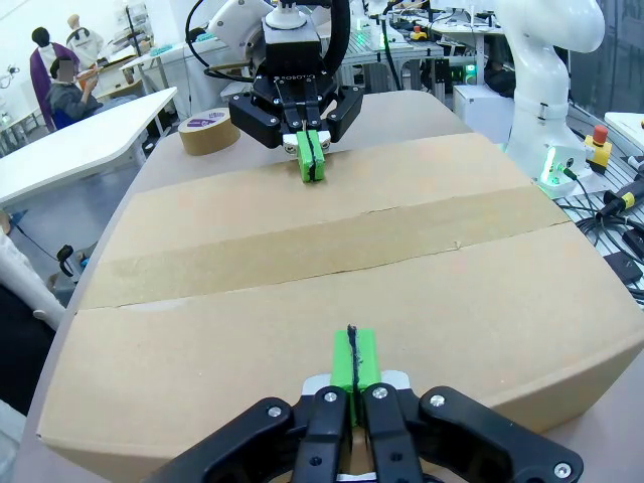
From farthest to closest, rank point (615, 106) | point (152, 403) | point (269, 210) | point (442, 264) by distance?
point (615, 106) > point (269, 210) > point (442, 264) > point (152, 403)

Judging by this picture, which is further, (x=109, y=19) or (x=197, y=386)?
(x=109, y=19)

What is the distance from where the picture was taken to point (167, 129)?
3650 millimetres

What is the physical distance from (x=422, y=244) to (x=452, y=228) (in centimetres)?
2.4

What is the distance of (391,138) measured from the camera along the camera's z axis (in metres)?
0.56

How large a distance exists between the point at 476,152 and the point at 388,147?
79mm

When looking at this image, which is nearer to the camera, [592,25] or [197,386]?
[197,386]

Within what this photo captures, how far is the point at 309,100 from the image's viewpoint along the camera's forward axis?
0.30 meters

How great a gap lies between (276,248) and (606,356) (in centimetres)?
18.8

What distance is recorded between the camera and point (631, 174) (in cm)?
63.7

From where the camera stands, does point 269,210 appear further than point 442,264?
Yes

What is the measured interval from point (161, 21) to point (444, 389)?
3.90m

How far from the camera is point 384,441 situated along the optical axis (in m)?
0.08

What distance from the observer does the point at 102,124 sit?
3.419 feet

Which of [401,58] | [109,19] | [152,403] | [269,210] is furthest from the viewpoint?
[109,19]

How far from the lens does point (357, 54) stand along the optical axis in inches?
71.77

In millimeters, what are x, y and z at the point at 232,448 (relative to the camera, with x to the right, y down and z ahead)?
(-22, 51, 81)

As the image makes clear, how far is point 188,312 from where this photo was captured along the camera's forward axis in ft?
0.61

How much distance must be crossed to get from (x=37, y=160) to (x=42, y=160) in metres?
0.06

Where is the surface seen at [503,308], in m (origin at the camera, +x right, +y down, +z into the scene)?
(0.089, 0.030, 0.158)

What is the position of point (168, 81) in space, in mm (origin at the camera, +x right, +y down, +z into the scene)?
(-1408, -1538, 2980)

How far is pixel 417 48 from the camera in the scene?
1763mm

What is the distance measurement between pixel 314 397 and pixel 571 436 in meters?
0.22
